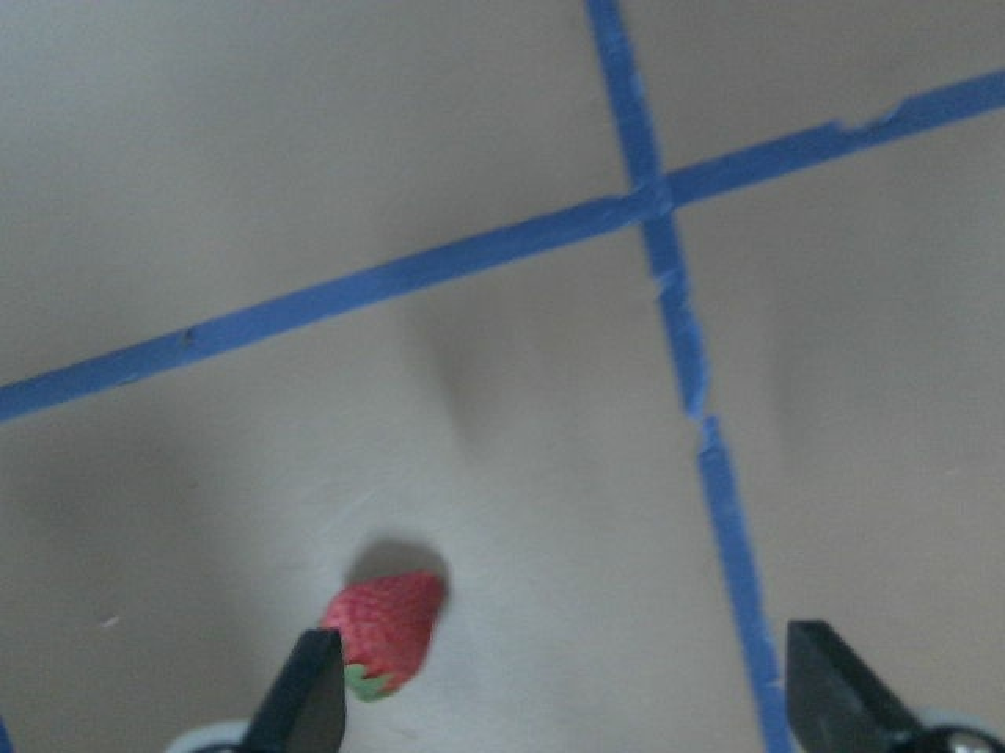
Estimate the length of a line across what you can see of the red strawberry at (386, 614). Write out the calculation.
True size ≈ 2.7 cm
Endpoints: (371, 581), (414, 674)
Size in pixels = √((414 − 371)² + (674 − 581)²) = 102 px
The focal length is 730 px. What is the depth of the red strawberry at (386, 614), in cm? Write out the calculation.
Depth = focal length × true size / size in pixels = 730 × 2.7 / 102 = 19.3 cm
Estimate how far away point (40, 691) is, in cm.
22.7
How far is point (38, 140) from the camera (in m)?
0.207
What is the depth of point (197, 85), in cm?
20.4
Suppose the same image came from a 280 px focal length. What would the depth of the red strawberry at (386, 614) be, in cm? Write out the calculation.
Depth = focal length × true size / size in pixels = 280 × 2.7 / 102 = 7.4 cm
